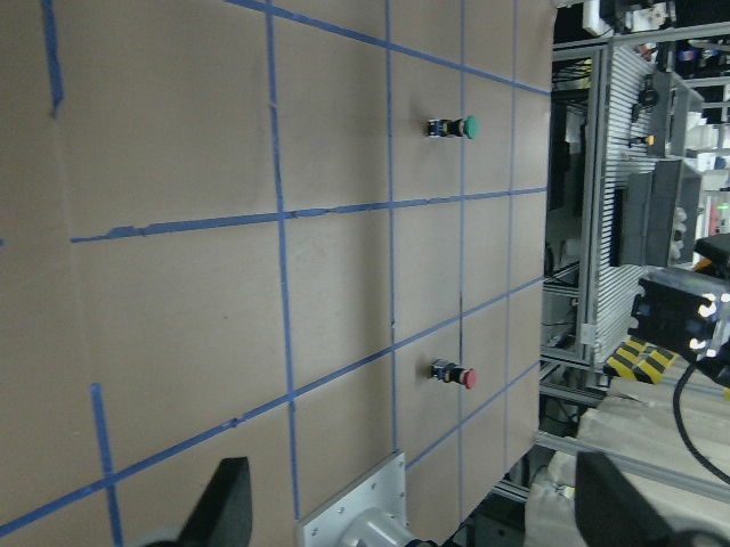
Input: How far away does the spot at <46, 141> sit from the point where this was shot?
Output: 44.1 cm
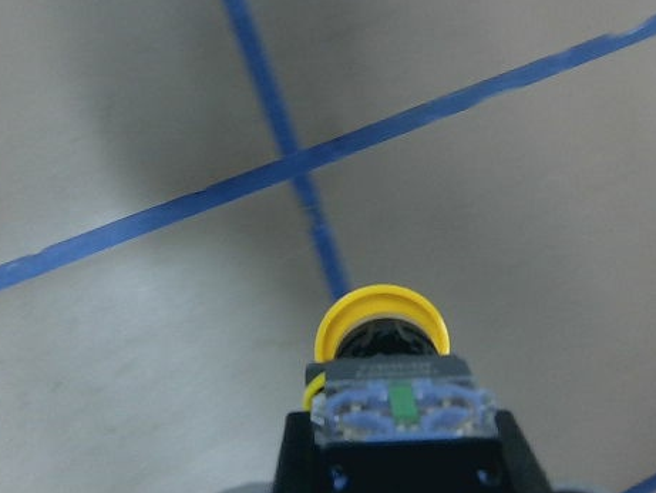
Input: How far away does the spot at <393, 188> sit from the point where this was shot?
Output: 32.2 cm
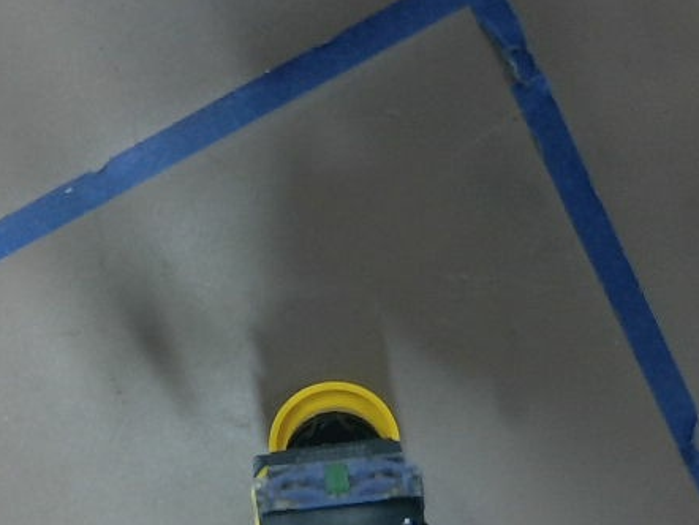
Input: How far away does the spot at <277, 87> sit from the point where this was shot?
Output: 20.9 cm
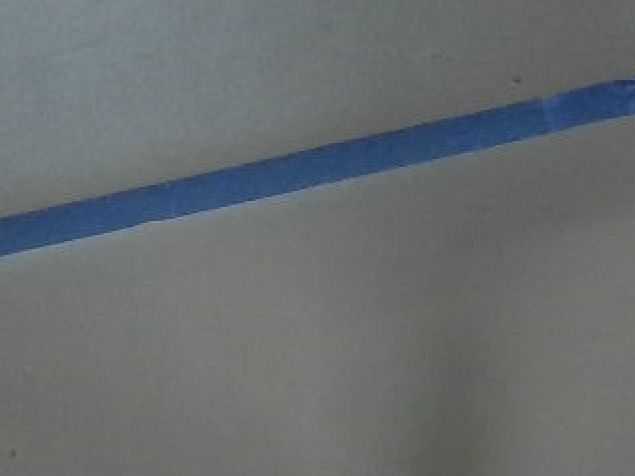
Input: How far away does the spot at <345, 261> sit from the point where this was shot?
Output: 24.6 cm
